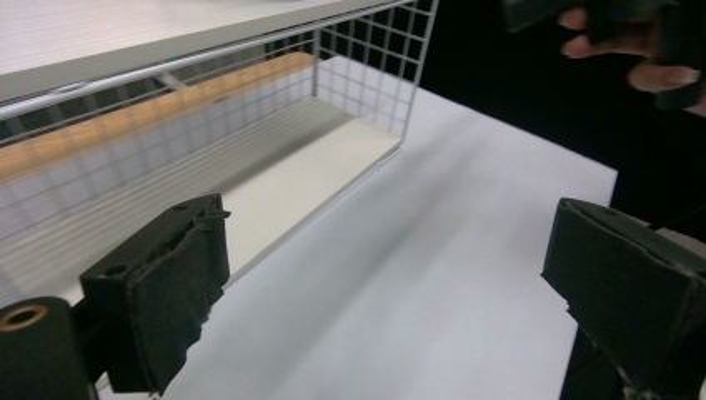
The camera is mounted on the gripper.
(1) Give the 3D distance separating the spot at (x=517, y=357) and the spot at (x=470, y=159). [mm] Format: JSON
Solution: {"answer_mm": 271}
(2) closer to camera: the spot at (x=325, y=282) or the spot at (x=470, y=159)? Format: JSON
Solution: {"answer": "spot at (x=325, y=282)"}
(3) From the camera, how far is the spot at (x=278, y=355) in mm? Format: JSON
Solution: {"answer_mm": 262}
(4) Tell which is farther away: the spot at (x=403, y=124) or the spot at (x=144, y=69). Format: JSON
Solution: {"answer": "spot at (x=403, y=124)"}
